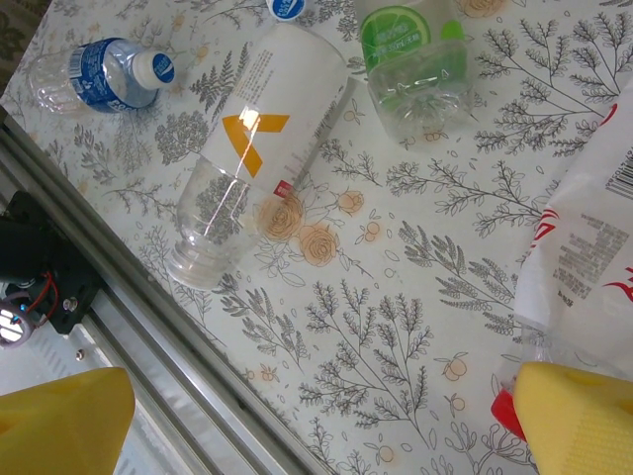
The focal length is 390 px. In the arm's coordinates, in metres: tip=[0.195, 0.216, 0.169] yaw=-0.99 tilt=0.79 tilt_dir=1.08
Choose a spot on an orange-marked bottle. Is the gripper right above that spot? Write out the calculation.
Orange-marked bottle: at (257, 139)
Spot straight below the gripper: (436, 349)
Gap right in the image ≈ -0.085 m
Gap up in the image ≈ 0.129 m
Image right, in the arm's axes = (cos(yaw), sin(yaw)) = (cos(-0.99), sin(-0.99)) = (0.549, -0.836)
Image up, in the arm's axes = (-sin(yaw), cos(yaw)) = (0.836, 0.549)
Move = gap right · image right + gap up · image up = -0.085 · (0.549, -0.836) + 0.129 · (0.836, 0.549) = (0.061, 0.142) m
New position = tip + move = (0.195, 0.216) + (0.061, 0.142) = (0.256, 0.358) m
Distance to move = √(0.061² + 0.142²) = 0.155 m
Lined up (within 0.02 m)? 0.155 ≥ 0.02, so no
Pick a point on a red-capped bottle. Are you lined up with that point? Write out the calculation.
Red-capped bottle: at (584, 247)
Spot straight below the gripper: (436, 349)
Gap right in the image ≈ 0.080 m
Gap up in the image ≈ 0.049 m
Image right, in the arm's axes = (cos(yaw), sin(yaw)) = (cos(-0.99), sin(-0.99)) = (0.549, -0.836)
Image up, in the arm's axes = (-sin(yaw), cos(yaw)) = (0.836, 0.549)
Move = gap right · image right + gap up · image up = 0.080 · (0.549, -0.836) + 0.049 · (0.836, 0.549) = (0.085, -0.040) m
New position = tip + move = (0.195, 0.216) + (0.085, -0.040) = (0.280, 0.176) m
Distance to move = √(0.085² + (-0.040)²) = 0.094 m
Lined up (within 0.02 m)? 0.094 ≥ 0.02, so no
